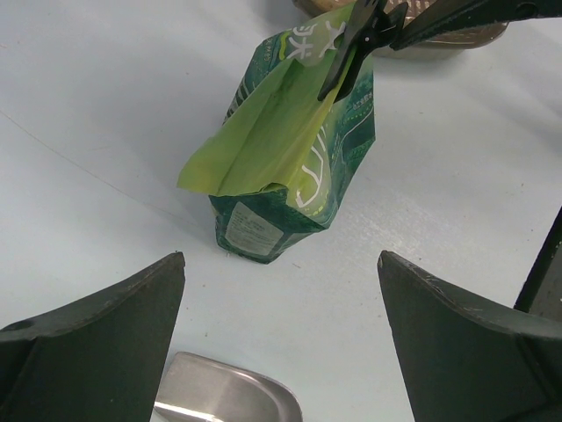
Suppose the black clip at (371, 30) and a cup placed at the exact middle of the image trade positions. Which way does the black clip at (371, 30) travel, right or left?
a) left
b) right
a) left
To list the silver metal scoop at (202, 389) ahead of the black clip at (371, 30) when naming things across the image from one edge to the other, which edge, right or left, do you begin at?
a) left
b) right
a) left
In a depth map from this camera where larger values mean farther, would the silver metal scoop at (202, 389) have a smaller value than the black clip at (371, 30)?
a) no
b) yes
a) no
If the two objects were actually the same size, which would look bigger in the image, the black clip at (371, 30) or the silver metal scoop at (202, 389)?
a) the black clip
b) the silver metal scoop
a) the black clip
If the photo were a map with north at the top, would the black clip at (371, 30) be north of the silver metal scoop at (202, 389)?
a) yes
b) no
a) yes
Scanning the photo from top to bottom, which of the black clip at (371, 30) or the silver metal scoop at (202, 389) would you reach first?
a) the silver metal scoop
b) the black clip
b) the black clip
